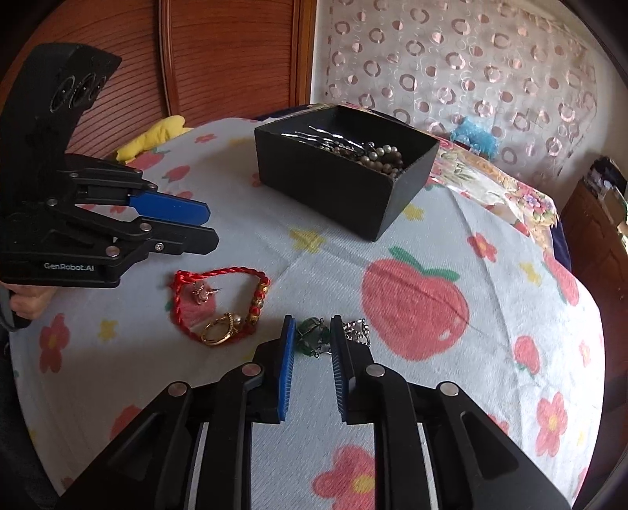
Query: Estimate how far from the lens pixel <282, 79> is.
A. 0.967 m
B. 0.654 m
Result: A.
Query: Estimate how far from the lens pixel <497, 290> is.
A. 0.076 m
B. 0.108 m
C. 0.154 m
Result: C.
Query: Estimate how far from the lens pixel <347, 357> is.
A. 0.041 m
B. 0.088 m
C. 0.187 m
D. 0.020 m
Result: B.
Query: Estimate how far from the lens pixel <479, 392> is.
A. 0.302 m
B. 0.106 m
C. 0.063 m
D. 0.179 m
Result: B.
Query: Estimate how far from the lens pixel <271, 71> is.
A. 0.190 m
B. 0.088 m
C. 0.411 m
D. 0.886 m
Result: D.
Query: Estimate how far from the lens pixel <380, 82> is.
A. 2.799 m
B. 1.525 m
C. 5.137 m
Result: B.
